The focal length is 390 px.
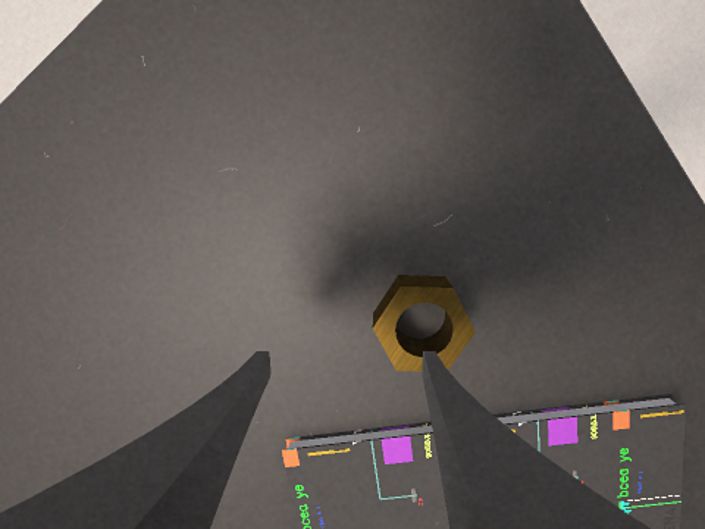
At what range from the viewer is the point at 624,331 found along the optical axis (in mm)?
182

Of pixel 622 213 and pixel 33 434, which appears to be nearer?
pixel 622 213

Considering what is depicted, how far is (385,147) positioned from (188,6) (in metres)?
0.10

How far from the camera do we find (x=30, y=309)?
0.20 meters

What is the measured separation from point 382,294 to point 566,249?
88mm

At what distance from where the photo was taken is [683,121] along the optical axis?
914mm

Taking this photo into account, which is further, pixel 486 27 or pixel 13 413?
pixel 13 413

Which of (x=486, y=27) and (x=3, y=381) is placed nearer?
(x=486, y=27)

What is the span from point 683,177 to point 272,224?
18.6 cm

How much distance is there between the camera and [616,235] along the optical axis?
173 millimetres

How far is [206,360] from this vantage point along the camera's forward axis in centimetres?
19.9

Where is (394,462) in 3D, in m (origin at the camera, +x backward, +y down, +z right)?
(-0.194, 0.098, 0.021)

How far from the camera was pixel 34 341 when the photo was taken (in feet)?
0.67

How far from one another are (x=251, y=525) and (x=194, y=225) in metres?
0.16

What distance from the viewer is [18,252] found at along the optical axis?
0.634 ft

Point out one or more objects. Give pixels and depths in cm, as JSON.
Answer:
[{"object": "nut", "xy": [438, 341], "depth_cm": 17.8}]

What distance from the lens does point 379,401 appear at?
19.8cm

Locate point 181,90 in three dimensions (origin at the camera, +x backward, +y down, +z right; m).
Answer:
(-0.173, -0.074, -0.072)
